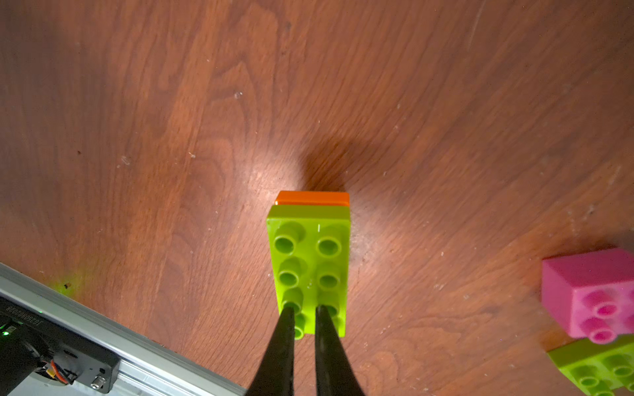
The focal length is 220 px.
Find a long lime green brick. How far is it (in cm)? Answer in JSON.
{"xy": [309, 231], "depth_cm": 8.6}
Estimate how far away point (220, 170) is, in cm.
12.6
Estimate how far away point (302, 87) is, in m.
0.102
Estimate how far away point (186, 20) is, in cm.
9.9
